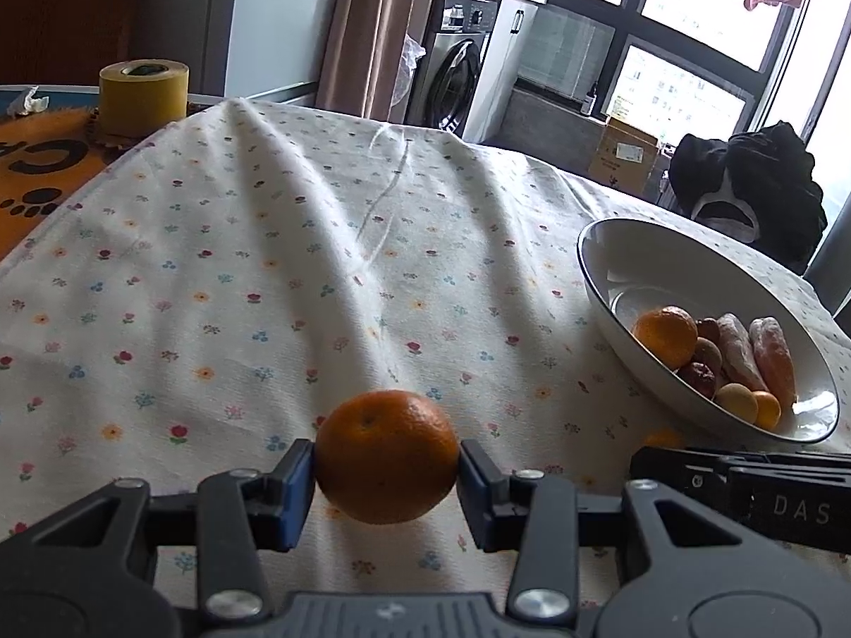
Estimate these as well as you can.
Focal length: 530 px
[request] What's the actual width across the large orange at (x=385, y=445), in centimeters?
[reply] Best guess: 3.6 cm.
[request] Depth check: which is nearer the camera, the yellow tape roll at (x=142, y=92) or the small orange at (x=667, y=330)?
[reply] The small orange is the nearer one.
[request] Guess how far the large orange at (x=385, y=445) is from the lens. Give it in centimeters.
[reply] Depth: 12.4 cm.
